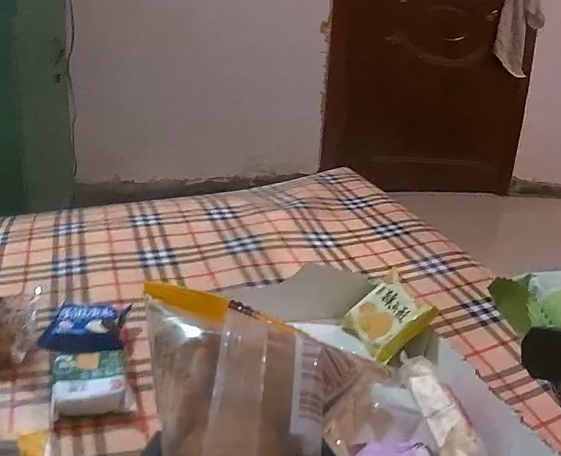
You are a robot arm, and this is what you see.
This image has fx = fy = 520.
**Question:** Tell me the distance from the viewpoint to the yellow packet at <0, 454>. Roughly is fine. Reply in plain English.
**Answer:** I'd say 0.25 meters.

**Question:** i need the depth for the green-white packet at <88, 381>
Roughly is fine. Reply in plain English.
**Answer:** 0.34 meters or so.

**Question:** Depth to the white box at <484, 395>, please. Roughly is fine. Reply in plain English.
**Answer:** That's 0.33 meters.

**Question:** Find the depth of the point at <159, 300>. Roughly is fine. Reply in plain English.
**Answer:** Somewhere near 0.15 meters.

**Question:** For my depth test, please say which of the point at <259, 109> and the blue packet at <81, 318> is the farther object. Reply in plain English.
**Answer:** Farther: the point at <259, 109>

**Question:** Farther one, the point at <201, 187> or the point at <451, 287>? Reply in plain English.
**Answer:** The point at <201, 187>, I'd say.

**Question:** Quick check: how far is the white box at <484, 395> from the green-white packet at <88, 381>? Roughly is fine. Reply in plain English.
**Answer:** Roughly 0.28 meters in a straight line.

